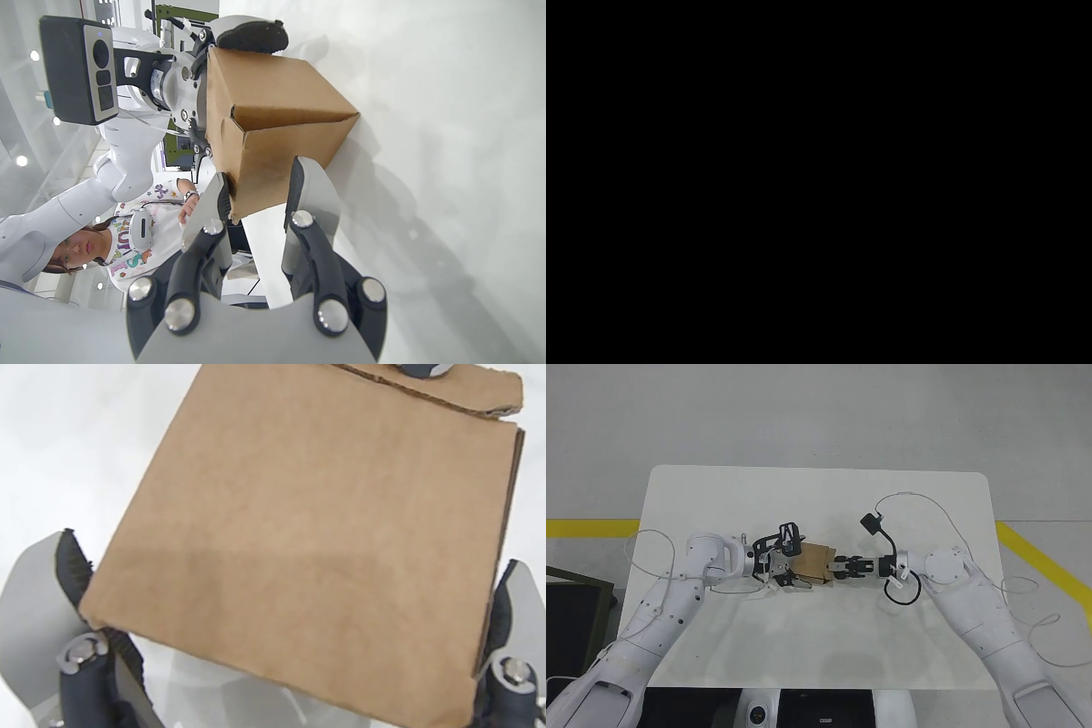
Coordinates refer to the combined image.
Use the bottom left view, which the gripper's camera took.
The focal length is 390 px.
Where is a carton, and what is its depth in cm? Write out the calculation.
Location: (313, 516)
Opposite edges: (148, 468), (492, 583)
Span in pixels = √((492 − 148)² + (583 − 468)²) = 363 px
Physical span ≈ 8.4 cm
Distance = focal length × physical span / span in pixels = 390 × 8.4 / 363 = 9.0 cm
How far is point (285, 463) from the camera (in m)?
0.092
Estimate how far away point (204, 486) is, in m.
0.088
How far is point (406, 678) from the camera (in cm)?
8.1
